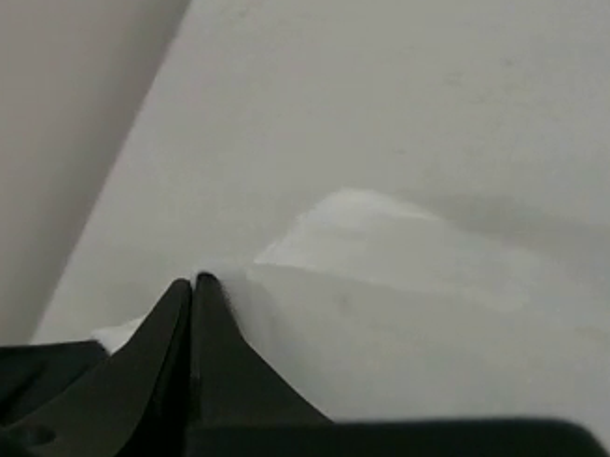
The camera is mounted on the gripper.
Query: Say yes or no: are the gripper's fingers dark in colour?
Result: Yes, the gripper's fingers are dark.
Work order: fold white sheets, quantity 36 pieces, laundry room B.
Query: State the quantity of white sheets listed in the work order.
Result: The work order lists 36 pieces.
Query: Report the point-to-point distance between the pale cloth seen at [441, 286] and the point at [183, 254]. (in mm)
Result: 268 mm.
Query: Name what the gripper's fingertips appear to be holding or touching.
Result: thin white material, like cloth
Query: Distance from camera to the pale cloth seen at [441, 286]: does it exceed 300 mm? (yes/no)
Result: Yes.
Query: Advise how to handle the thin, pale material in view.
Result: pinch an edge and lift gently
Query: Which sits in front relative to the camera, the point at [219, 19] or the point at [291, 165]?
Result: The point at [291, 165].
